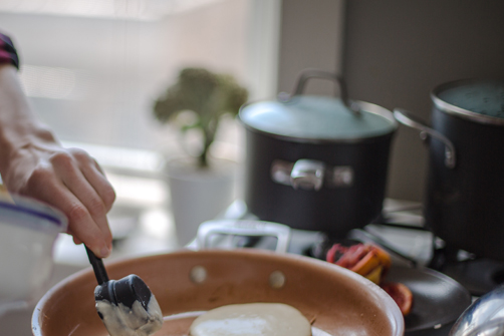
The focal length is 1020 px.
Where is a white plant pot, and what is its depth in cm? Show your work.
Position in the image: (198, 194)
Edges: (177, 242), (217, 159)
Apparent size = √((217 − 177)² + (242 − 159)²) = 92 px
Physical size ≈ 13.9 cm
Depth = focal length × physical size / apparent size = 1020 × 13.9 / 92 = 154.1 cm
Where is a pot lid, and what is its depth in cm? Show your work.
Position in the image: (317, 119)
Edges: (239, 115), (396, 125)
Apparent size = √((396 − 239)² + (125 − 115)²) = 157 px
Physical size ≈ 19.0 cm
Depth = focal length × physical size / apparent size = 1020 × 19.0 / 157 = 123.4 cm
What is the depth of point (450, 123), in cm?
112.2
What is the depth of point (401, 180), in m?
1.49
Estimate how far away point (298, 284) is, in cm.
111.1
